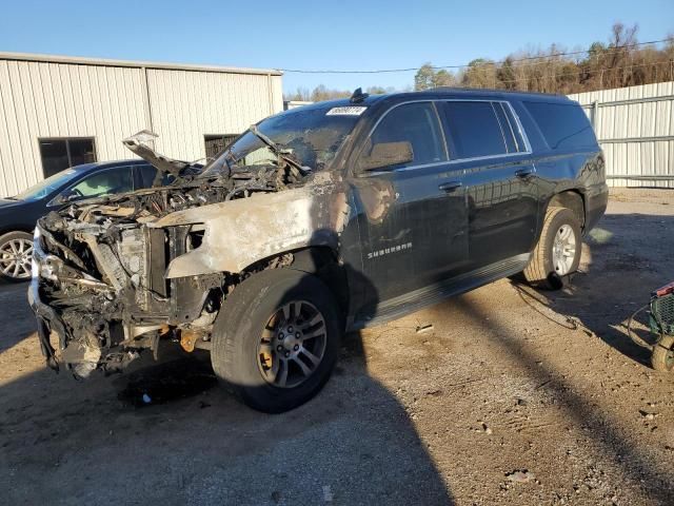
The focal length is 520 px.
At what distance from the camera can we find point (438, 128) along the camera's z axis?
14.2 ft

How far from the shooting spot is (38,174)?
43.0ft

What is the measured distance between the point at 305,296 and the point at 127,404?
4.91 ft

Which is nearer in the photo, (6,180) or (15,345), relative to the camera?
(15,345)

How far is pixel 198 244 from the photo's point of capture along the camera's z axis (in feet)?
10.3

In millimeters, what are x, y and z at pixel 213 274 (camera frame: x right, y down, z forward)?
(-745, 130, 3135)

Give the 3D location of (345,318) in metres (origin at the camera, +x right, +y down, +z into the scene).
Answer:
(0.07, 0.48, 3.80)

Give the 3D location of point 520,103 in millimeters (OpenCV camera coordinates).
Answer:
(1886, -1530, 5348)

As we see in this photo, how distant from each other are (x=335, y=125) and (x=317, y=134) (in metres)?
0.15

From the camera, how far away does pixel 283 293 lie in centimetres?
330

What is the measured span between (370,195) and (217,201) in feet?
3.50

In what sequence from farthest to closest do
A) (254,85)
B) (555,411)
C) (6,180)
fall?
1. (254,85)
2. (6,180)
3. (555,411)

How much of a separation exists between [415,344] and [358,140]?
184cm

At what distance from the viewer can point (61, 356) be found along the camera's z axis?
121 inches

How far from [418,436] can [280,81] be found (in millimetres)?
15983

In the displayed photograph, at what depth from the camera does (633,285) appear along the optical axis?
585 centimetres

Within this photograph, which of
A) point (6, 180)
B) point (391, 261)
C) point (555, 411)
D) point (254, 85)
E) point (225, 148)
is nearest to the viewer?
point (555, 411)

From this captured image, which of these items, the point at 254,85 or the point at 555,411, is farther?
the point at 254,85

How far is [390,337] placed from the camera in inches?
185

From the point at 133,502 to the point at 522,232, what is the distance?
408cm

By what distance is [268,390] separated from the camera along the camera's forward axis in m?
3.30

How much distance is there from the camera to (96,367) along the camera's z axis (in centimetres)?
308

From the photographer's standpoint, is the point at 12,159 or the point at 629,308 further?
the point at 12,159
